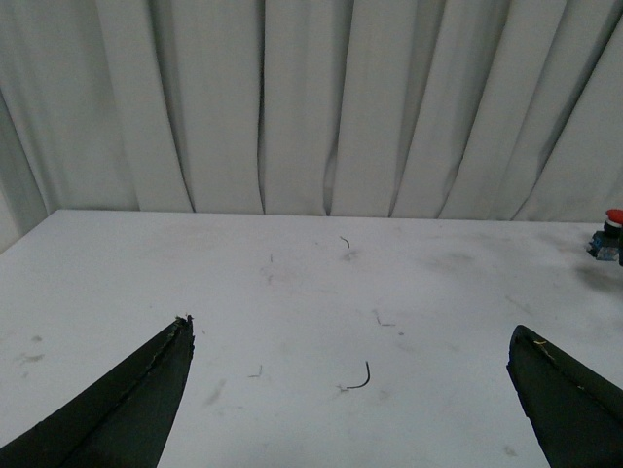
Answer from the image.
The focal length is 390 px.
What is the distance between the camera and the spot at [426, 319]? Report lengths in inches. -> 18.9 inches.
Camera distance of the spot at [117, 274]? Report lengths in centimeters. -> 53.2 centimeters.
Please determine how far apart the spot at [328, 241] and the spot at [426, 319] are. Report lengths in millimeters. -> 210 millimeters.
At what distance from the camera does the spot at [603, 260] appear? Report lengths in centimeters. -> 61.2 centimeters.
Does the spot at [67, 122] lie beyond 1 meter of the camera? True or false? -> False.
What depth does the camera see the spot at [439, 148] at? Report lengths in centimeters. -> 61.2 centimeters.
